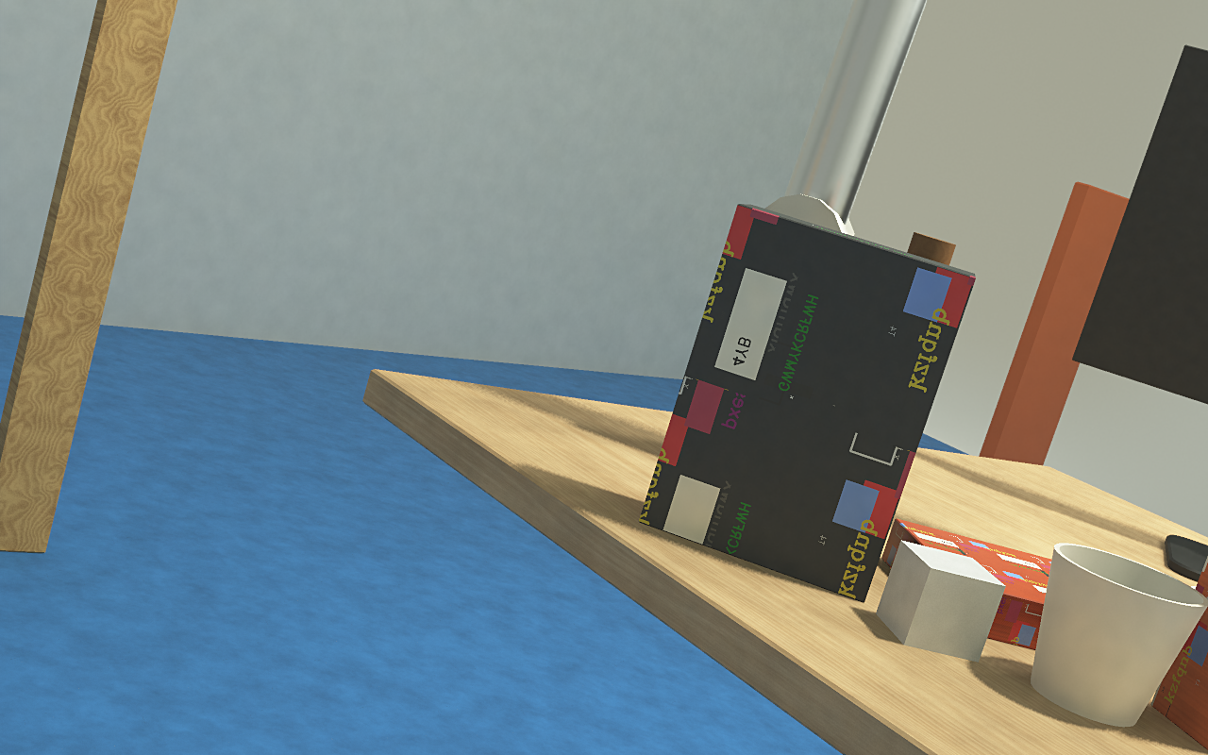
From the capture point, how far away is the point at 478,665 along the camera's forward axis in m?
2.543

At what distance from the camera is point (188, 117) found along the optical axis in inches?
161.28

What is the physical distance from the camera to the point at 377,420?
3.986 meters

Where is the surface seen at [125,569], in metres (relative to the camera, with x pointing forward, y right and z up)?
(2.498, -0.808, -0.324)

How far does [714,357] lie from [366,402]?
358 mm

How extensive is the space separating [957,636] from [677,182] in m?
4.900

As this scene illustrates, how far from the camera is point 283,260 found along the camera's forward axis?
4.489m

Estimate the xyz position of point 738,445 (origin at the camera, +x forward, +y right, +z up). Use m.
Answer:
(0.951, 0.086, -0.044)

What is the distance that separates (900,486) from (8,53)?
333.4cm

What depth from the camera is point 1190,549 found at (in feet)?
4.695

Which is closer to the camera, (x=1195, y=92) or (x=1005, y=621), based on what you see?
(x=1005, y=621)

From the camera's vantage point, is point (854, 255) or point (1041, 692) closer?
point (1041, 692)

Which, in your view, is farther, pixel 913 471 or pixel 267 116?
pixel 267 116

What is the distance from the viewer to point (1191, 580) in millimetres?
1334

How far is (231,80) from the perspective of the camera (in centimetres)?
415.6

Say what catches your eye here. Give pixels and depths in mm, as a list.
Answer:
- box (805, 399): 938 mm
- block (940, 601): 877 mm

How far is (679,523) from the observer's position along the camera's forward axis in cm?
96.5

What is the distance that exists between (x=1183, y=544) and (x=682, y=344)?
4634 millimetres
